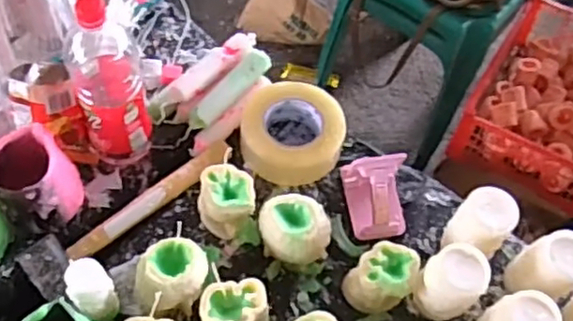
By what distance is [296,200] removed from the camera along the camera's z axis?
74.0cm

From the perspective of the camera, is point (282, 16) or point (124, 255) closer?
point (124, 255)

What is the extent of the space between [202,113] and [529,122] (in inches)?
31.11

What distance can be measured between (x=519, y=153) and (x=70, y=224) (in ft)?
2.919

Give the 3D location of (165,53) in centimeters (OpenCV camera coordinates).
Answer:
(-17.6, -15.5, 93.7)

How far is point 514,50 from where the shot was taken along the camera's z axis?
4.916 feet

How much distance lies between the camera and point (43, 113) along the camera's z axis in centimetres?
77.0

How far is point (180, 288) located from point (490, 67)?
100.5 cm

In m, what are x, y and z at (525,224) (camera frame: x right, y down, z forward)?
(0.503, 0.135, 1.382)

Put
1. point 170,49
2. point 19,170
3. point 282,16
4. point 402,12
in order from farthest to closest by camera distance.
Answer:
point 282,16
point 402,12
point 170,49
point 19,170

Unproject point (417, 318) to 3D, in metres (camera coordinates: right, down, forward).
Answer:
(0.155, 0.188, 0.770)

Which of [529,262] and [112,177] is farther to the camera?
[112,177]

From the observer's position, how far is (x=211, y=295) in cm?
68.0

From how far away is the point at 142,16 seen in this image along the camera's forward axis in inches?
38.41

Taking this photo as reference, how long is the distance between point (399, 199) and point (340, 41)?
846 mm

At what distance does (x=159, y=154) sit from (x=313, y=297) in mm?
277

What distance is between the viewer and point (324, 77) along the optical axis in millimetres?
1692

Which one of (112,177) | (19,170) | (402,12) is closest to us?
(19,170)

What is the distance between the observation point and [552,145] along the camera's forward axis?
131.3cm

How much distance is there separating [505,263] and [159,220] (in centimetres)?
42.7

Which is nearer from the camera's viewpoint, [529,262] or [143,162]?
[529,262]

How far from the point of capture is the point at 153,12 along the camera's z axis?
0.977 metres

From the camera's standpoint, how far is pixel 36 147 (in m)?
0.708
